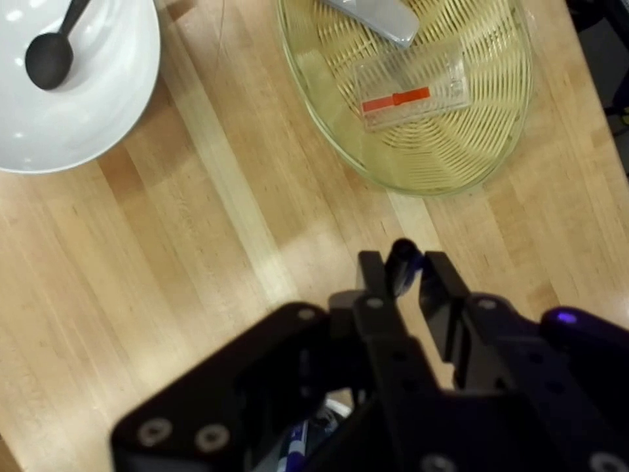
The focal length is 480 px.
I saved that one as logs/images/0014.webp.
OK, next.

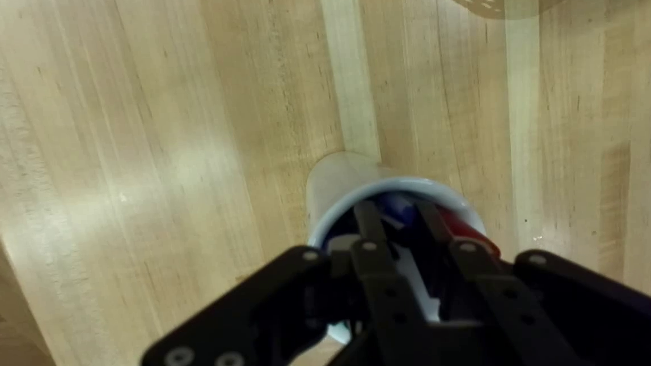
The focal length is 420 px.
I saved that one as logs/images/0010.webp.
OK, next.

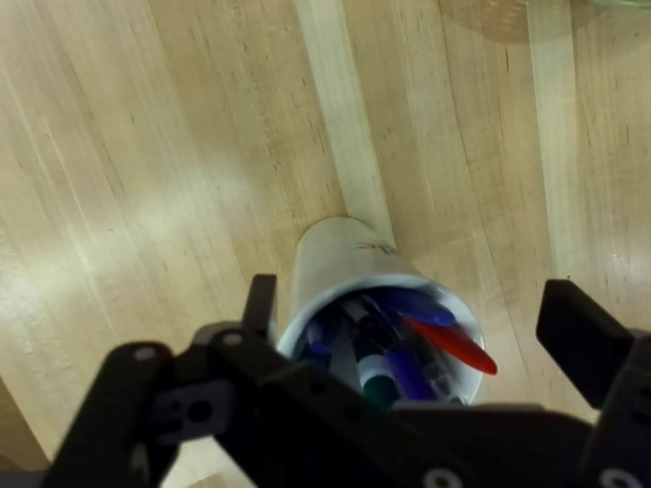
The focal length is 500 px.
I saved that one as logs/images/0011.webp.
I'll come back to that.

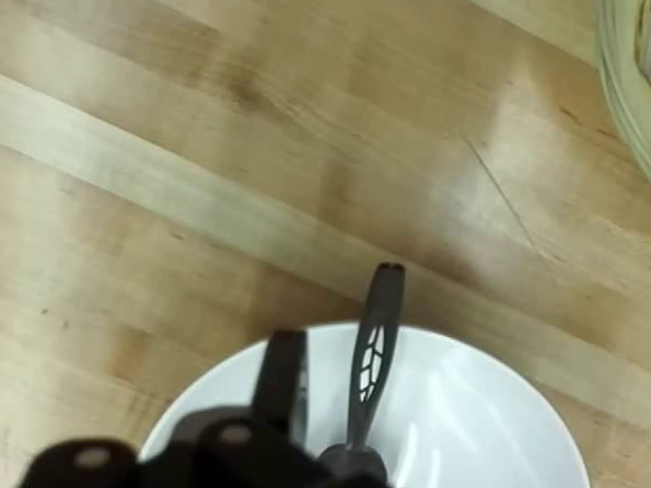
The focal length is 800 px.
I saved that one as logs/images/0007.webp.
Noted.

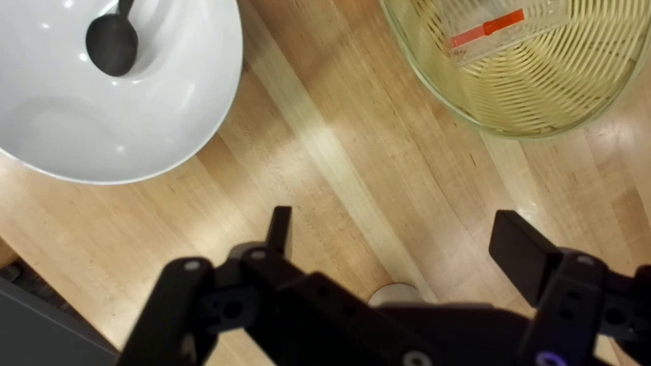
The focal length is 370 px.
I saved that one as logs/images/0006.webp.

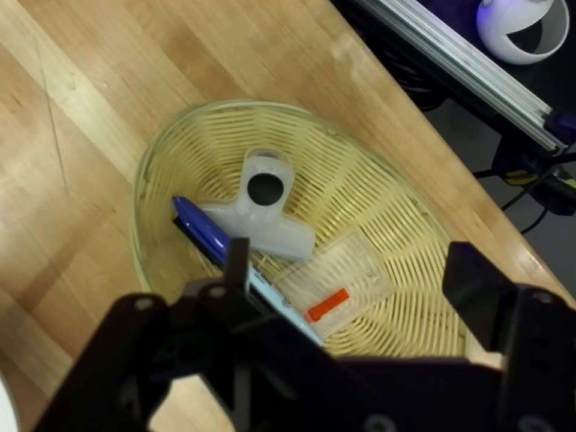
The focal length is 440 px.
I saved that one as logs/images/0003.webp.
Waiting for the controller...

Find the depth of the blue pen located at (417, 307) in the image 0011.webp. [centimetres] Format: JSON {"estimate_cm": 18.9}
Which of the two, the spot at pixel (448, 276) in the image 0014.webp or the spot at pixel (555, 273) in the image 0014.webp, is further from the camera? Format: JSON {"estimate": "spot at pixel (555, 273) in the image 0014.webp"}
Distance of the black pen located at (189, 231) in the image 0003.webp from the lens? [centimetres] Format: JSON {"estimate_cm": 27.6}
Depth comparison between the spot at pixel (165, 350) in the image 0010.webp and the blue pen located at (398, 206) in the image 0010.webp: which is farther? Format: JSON {"estimate": "blue pen located at (398, 206) in the image 0010.webp"}
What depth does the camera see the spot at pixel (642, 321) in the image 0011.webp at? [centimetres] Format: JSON {"estimate_cm": 37.9}
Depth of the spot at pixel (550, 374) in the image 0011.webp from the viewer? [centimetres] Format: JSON {"estimate_cm": 38.8}
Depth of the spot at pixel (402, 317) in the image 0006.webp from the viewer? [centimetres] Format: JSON {"estimate_cm": 9.1}
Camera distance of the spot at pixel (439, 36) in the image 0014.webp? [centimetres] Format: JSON {"estimate_cm": 39.1}
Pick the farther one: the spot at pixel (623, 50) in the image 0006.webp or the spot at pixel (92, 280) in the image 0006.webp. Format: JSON {"estimate": "spot at pixel (92, 280) in the image 0006.webp"}
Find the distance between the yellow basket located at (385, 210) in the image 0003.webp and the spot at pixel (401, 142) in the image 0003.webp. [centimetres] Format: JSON {"estimate_cm": 7.4}
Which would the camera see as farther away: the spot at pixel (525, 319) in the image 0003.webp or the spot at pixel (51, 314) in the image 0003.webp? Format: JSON {"estimate": "spot at pixel (51, 314) in the image 0003.webp"}
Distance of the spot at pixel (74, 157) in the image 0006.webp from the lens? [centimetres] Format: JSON {"estimate_cm": 23.0}
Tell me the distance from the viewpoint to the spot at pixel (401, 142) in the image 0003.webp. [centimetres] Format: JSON {"estimate_cm": 33.9}
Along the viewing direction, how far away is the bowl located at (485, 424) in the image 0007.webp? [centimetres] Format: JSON {"estimate_cm": 32.5}
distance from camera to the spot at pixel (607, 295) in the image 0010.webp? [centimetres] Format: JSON {"estimate_cm": 10.5}
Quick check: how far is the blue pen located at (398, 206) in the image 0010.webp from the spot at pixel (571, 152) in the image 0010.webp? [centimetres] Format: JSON {"estimate_cm": 25.2}
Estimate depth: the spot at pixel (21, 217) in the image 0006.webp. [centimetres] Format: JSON {"estimate_cm": 31.2}
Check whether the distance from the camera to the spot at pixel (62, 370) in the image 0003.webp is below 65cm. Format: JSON {"estimate": true}
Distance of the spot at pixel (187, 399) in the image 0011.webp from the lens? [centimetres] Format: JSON {"estimate_cm": 11.1}
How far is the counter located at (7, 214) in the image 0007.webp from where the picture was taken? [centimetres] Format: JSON {"estimate_cm": 34.3}
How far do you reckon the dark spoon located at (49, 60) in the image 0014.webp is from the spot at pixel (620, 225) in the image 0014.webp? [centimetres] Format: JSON {"estimate_cm": 49.1}
